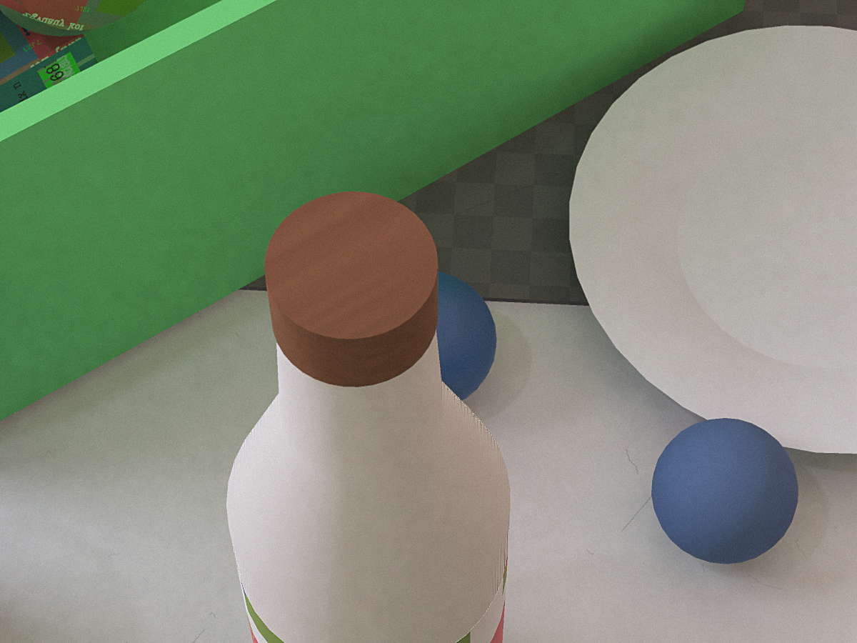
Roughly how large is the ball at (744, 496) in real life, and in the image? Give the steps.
Actual span ≈ 3.9 cm
Opposite edges: (655, 470), (794, 511)
Span in the image = sqrt((794 - 655)^2 + (511 - 470)^2) = 145 px
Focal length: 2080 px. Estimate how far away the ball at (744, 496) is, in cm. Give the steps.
Depth = focal length * actual span / span in the image = 2080 * 3.9 / 145 = 55.9 cm
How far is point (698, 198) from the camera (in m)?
0.64
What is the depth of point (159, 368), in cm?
61.4
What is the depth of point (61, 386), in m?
0.61
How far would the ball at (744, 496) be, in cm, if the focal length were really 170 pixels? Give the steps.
Depth = focal length * actual span / span in the image = 170 * 3.9 / 145 = 4.6 cm
